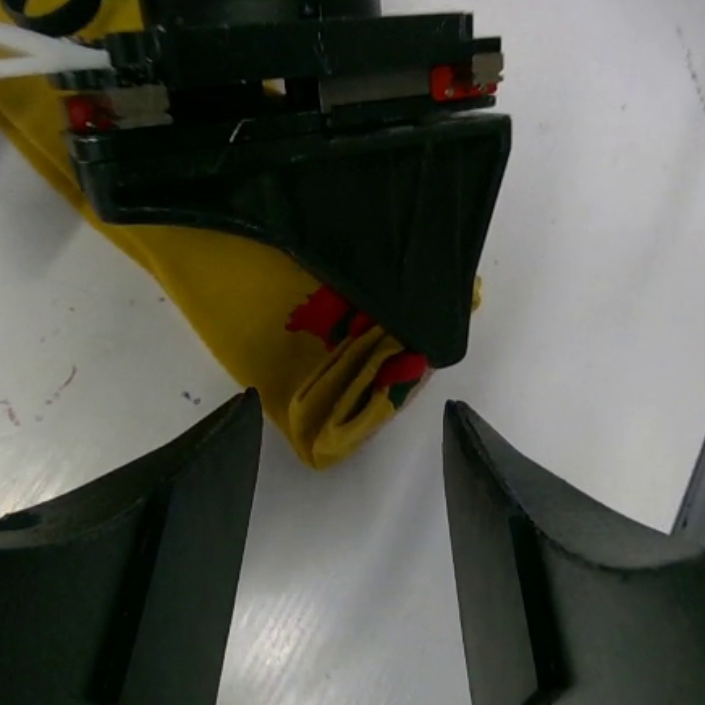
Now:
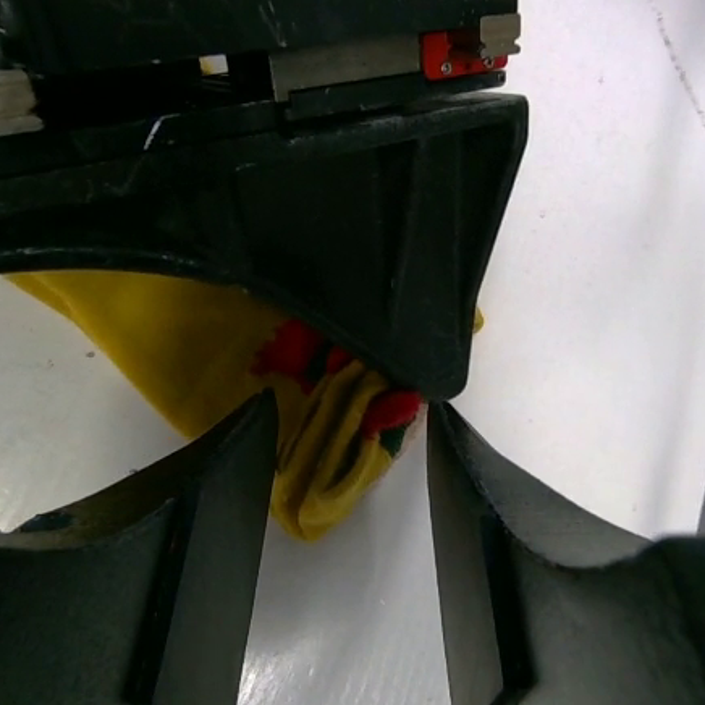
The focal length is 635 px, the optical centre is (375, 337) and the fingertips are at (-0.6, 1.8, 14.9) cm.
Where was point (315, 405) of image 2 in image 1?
[335, 359]
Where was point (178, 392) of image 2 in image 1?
[225, 335]
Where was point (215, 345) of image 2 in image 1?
[257, 300]
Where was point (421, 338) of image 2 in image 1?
[428, 310]
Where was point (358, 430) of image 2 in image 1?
[371, 382]
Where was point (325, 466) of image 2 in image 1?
[341, 407]
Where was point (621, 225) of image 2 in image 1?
[631, 234]
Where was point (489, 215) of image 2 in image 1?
[482, 207]
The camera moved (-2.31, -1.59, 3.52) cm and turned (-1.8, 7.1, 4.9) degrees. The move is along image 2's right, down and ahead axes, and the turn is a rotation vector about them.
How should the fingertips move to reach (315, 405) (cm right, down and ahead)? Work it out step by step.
Same point in image 1: (335, 359)
Lens distortion: small
With the camera's turn undone = (335, 359) rotated by (1.8, -7.1, -4.9) degrees = (256, 346)
Disparity in x = 256 − 315 = -59 px
Pixels from centre = 256 − 375 = -119 px
Depth = (focal length × move right − pixels from centre × move ahead) / disparity = (635 × (-2.31) − (-119) × 3.52) / (-59) = (-1466.85 − (-418.88)) / (-59) = -1047.97 / (-59) = 17.8 cm
Right of the camera = (x − centre x) × depth / focal length = (315 − 375) × 17.8 / 635 = -1.7 cm
Down from the camera = (y − centre y) × depth / focal length = (405 − 337) × 17.8 / 635 = 1.9 cm
Offset = (right, down, depth) − fingertips = (-1.7, 1.9, 17.8) − (-0.6, 1.8, 14.9) = (-1.1, 0.1, 2.9) cm
If I closed now, would that point be between the fingertips? no
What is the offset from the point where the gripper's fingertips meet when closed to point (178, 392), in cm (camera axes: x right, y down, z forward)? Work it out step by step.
Same point in image 1: (225, 335)
Lens distortion: small
With the camera's turn undone = (225, 335) rotated by (1.8, -7.1, -4.9) degrees = (139, 331)
Disparity in y = 331 − 392 = -61 px
Pixels from centre = 331 − 337 = -6 px
Depth = (focal length × move down − pixels from centre × move ahead) / disparity = (635 × (-1.59) − (-6) × 3.52) / (-61) = (-1009.65 − (-21.12)) / (-61) = -988.53 / (-61) = 16.2 cm
Right of the camera = (x − centre x) × depth / focal length = (178 − 375) × 16.2 / 635 = -5.0 cm
Down from the camera = (y − centre y) × depth / focal length = (392 − 337) × 16.2 / 635 = 1.4 cm
Offset = (right, down, depth) − fingertips = (-5.0, 1.4, 16.2) − (-0.6, 1.8, 14.9) = (-4.4, -0.4, 1.3) cm
If I closed now, would that point be between the fingertips? maybe
